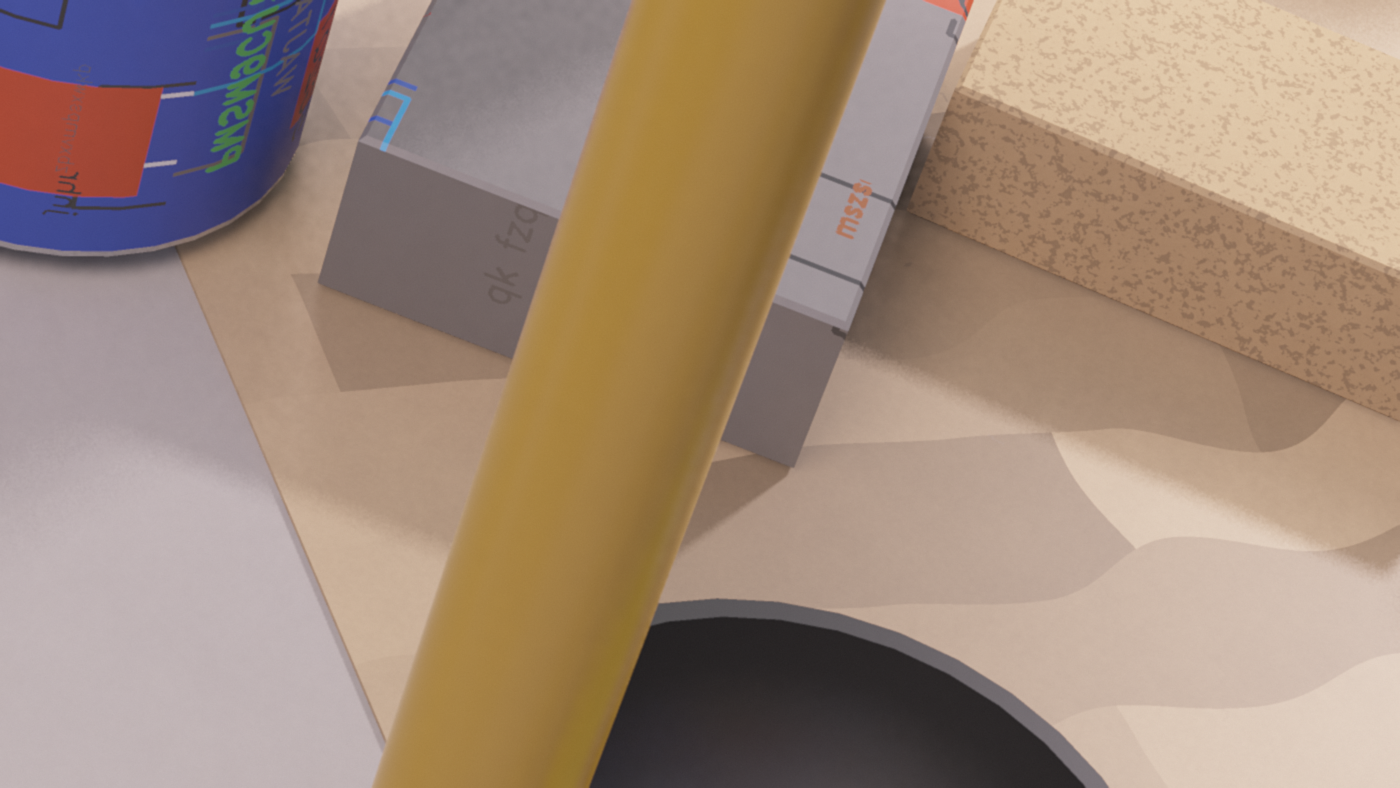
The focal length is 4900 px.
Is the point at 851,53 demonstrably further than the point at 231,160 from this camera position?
No

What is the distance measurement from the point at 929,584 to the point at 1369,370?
0.084 metres

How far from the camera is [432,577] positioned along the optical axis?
25.28 inches

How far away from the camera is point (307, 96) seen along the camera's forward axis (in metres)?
0.674

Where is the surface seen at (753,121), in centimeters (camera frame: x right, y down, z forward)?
(0.4, -2.1, 37.4)

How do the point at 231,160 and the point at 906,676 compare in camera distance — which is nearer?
the point at 906,676

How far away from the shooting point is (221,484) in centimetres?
64.5

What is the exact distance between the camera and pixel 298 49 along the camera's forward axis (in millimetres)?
657

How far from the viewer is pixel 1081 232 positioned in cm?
70.9

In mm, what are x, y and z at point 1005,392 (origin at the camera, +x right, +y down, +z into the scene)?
(43, 0, 696)

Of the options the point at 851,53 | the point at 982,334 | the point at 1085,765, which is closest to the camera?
the point at 851,53

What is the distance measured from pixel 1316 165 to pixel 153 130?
0.172 metres

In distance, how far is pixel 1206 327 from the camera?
713 mm

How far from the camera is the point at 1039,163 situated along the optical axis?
2.308 feet

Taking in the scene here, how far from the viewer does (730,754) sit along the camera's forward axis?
614 millimetres

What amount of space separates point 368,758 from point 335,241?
8.4 cm

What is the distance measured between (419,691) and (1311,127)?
314mm

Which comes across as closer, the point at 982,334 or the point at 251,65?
the point at 251,65

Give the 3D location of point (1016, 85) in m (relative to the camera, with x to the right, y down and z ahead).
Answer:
(0.045, -0.044, 0.703)

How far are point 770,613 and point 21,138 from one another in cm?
12.1

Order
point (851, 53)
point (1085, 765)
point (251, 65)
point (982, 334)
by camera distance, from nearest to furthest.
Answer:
point (851, 53) → point (1085, 765) → point (251, 65) → point (982, 334)

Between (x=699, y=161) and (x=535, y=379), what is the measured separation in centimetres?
3.1

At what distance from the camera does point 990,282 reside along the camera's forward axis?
712 mm
